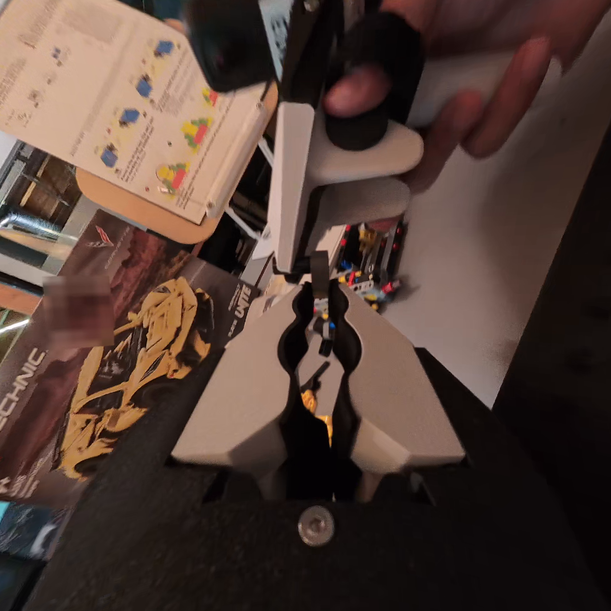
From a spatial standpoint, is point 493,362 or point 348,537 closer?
point 348,537

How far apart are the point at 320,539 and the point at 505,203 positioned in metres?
0.208

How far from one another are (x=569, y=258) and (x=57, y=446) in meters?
0.542

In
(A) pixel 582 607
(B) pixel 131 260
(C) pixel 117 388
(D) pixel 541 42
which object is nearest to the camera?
(A) pixel 582 607

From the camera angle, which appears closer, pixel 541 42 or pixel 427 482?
pixel 427 482

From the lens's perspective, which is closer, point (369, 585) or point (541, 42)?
point (369, 585)

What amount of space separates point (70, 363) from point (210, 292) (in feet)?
0.679

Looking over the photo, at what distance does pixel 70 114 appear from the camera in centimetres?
52.7

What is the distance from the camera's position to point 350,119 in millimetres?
125

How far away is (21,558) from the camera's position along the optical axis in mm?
947

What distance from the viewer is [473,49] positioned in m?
0.141

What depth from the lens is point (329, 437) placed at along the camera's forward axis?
0.208 m

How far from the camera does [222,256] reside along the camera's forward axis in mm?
2253

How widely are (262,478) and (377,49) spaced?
14.8 centimetres

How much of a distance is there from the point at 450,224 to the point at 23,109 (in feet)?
2.287

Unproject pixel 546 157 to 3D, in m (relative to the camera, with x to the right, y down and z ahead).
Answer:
(0.144, -0.087, 0.171)

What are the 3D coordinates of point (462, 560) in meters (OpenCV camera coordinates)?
(0.025, 0.040, 0.042)

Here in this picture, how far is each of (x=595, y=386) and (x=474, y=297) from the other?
0.274ft

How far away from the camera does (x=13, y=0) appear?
54.9cm

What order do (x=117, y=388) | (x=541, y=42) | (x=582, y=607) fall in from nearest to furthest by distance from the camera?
(x=582, y=607) → (x=541, y=42) → (x=117, y=388)

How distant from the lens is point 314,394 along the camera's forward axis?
0.261m

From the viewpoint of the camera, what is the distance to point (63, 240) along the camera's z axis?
410.6 centimetres

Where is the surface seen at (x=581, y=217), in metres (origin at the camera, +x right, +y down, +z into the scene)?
(0.121, -0.038, 0.124)
